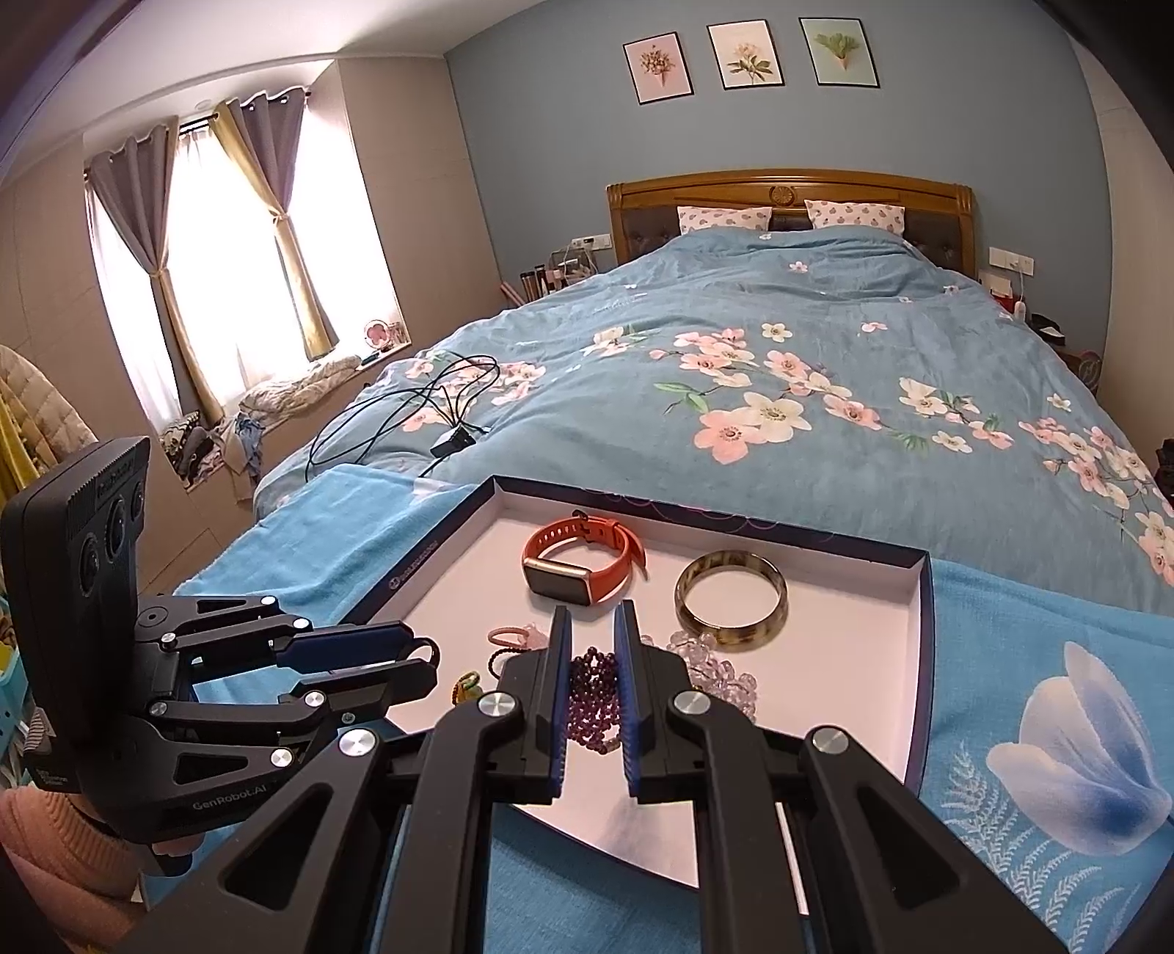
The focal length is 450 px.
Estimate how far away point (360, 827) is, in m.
0.050
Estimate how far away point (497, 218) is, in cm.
237.8
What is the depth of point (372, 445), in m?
0.761
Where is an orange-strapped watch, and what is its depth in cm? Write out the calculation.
Position in the image: (560, 581)
Opposite edges: (534, 592), (622, 525)
Size in pixels = sqrt((622 - 534)^2 + (592 - 525)^2) = 111 px
Real size: about 6.7 cm
Depth = focal length * real size / size in pixels = 450 * 6.7 / 111 = 27.2 cm
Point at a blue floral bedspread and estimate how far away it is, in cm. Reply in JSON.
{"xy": [825, 379], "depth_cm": 61.3}
